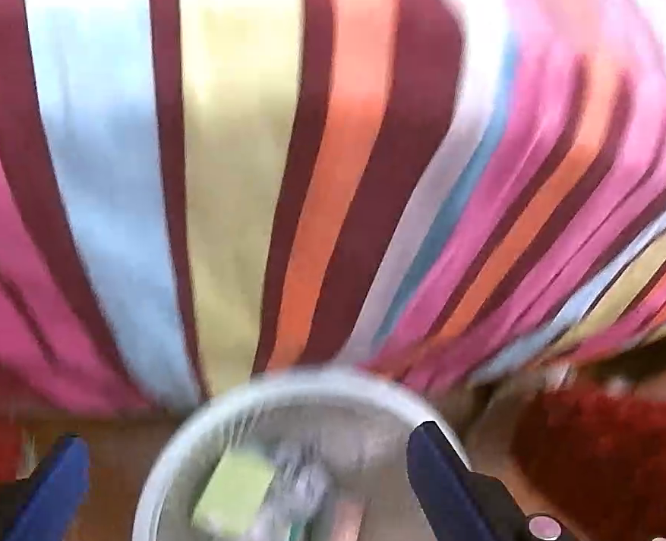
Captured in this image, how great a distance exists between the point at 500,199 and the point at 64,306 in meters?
0.178

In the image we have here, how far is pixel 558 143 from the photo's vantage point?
0.501ft

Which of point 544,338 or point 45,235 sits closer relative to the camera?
point 45,235

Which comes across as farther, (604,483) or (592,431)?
(592,431)

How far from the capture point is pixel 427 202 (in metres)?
0.167

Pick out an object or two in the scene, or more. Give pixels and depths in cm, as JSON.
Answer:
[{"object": "green box", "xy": [234, 493], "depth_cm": 39.8}, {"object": "striped bedspread", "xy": [232, 114], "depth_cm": 11.9}]

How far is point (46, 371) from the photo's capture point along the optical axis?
21.2 centimetres

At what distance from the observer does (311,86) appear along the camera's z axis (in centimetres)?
11.9

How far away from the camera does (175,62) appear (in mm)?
104

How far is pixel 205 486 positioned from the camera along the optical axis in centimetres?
40.7

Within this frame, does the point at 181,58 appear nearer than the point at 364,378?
Yes

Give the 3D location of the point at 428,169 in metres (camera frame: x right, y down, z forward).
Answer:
(0.033, -0.034, 0.152)

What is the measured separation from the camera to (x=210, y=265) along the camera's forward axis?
171 mm

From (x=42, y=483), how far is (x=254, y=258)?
114 mm

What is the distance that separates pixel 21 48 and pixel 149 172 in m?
0.053

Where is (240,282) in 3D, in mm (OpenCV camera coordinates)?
(-37, 5, 185)

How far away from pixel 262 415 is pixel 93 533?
0.281 meters

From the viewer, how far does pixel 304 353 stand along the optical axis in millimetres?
257
